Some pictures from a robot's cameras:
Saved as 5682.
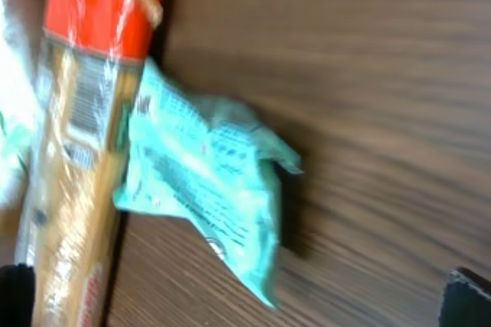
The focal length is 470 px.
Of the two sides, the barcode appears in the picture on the left.
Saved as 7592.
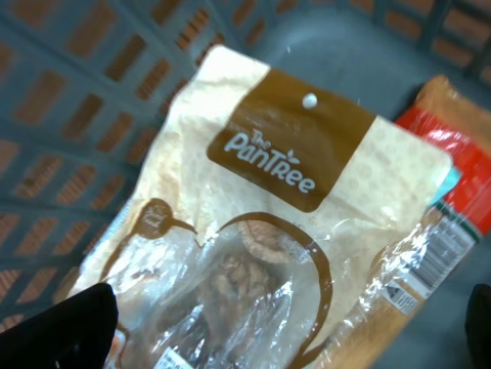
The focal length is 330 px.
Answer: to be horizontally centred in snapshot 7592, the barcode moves left.
